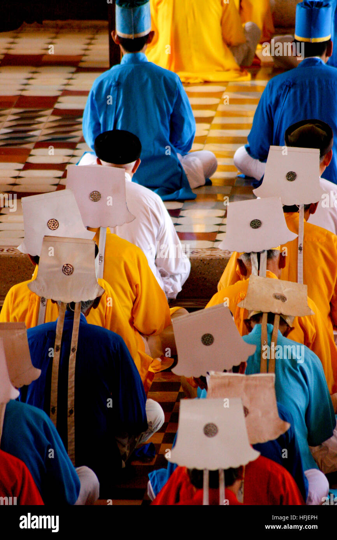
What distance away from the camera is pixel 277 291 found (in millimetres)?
2711

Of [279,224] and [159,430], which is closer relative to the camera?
[279,224]

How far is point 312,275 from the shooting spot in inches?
137

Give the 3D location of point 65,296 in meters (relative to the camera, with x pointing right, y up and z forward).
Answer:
(-0.35, -0.09, 2.78)

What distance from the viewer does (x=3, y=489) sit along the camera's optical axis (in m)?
2.21

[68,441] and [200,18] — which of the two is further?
[200,18]

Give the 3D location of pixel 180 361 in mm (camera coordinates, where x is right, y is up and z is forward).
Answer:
(37, -278, 2467)

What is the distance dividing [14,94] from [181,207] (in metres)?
3.19

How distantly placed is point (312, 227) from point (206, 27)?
207 inches

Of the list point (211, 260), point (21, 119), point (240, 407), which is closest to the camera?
point (240, 407)

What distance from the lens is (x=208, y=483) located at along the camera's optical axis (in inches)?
79.4

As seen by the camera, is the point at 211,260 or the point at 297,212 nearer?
the point at 297,212

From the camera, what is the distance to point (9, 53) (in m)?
9.31

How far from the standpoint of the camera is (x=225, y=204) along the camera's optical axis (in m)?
5.59

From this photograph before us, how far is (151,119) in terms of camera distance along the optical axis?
5.50 metres

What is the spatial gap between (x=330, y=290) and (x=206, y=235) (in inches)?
69.8

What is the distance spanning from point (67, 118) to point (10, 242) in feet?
8.70

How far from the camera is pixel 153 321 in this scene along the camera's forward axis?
3.56 m

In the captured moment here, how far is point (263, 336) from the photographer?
8.71 feet

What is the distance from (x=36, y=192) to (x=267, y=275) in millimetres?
3214

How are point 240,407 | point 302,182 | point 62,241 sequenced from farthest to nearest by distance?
1. point 302,182
2. point 62,241
3. point 240,407

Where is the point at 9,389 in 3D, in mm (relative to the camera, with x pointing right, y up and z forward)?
(-449, -338, 2295)

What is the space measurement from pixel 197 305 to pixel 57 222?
1.86 metres
